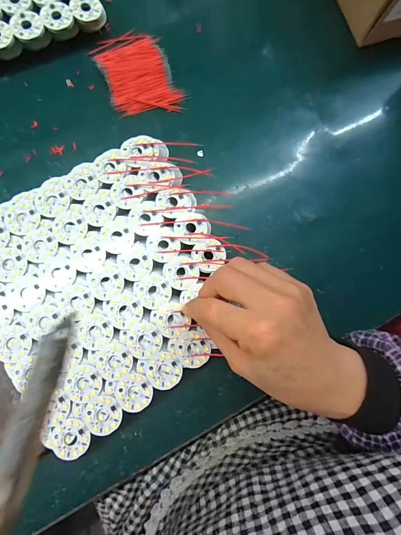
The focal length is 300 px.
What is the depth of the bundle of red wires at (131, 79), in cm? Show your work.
Endpoints: (127, 32), (162, 109)
True size: about 9.1 cm
Size in the image = sqrt((162 - 127)^2 + (109 - 32)^2) = 85 px
Distance = focal length * true size / size in the image = 300 * 9.1 / 85 = 32.1 cm
